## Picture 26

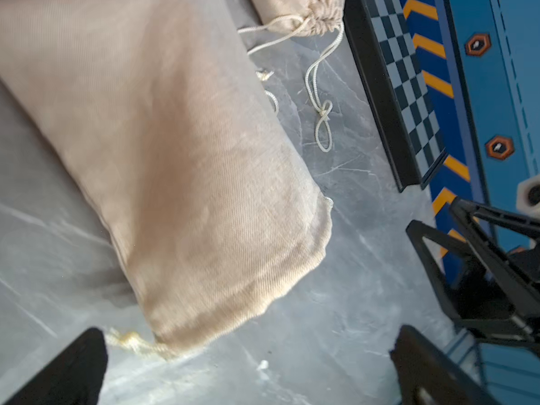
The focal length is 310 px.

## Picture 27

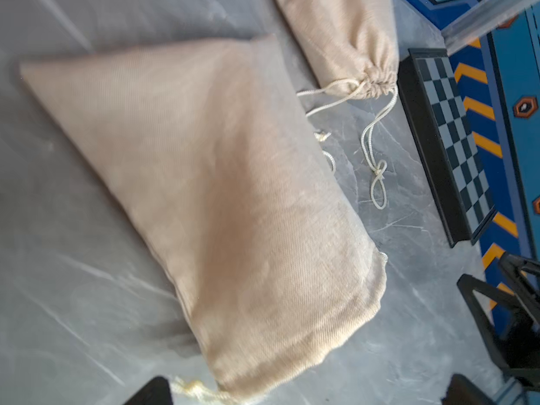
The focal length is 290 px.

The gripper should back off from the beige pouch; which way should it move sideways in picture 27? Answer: Right.
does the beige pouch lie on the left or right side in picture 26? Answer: Left.
